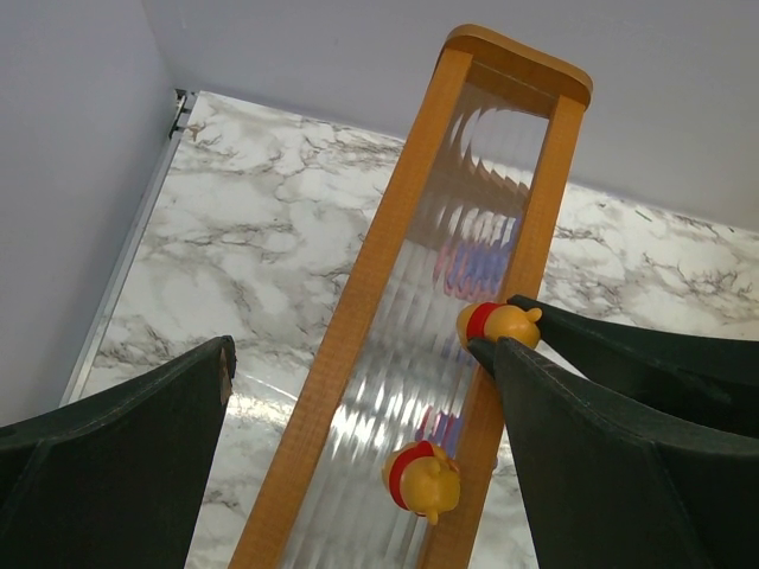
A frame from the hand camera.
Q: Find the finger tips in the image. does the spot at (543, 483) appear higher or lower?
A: lower
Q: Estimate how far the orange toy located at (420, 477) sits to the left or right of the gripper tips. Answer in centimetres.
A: 2 centimetres right
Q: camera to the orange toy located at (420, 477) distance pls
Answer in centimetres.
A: 19 centimetres
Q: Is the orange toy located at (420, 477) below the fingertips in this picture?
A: yes
